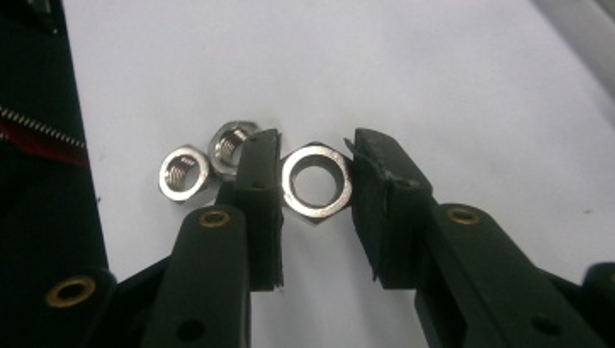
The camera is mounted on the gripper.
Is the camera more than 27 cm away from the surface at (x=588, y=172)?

nope

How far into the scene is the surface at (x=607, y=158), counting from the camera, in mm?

~112 mm

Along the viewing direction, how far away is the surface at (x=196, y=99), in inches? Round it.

~6 in

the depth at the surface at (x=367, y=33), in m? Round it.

~0.14 m

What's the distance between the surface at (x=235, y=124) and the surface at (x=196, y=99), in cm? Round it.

~3 cm

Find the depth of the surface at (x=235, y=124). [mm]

~132 mm

